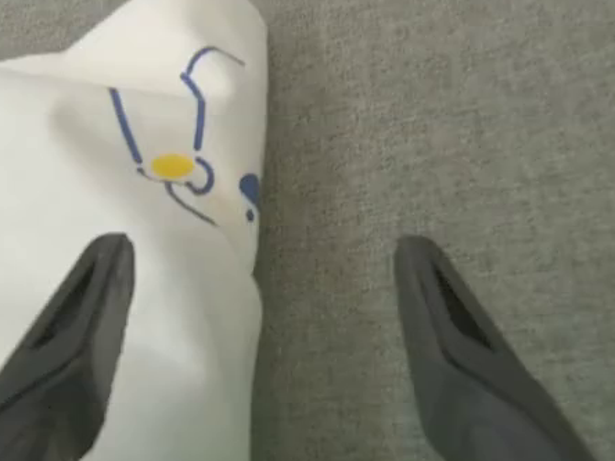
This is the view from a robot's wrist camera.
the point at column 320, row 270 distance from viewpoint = 16 cm
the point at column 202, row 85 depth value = 16 cm
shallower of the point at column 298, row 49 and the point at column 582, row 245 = the point at column 582, row 245
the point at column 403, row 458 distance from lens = 14 cm
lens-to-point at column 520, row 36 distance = 17 cm
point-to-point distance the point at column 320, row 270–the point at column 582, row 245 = 6 cm
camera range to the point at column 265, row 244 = 17 cm
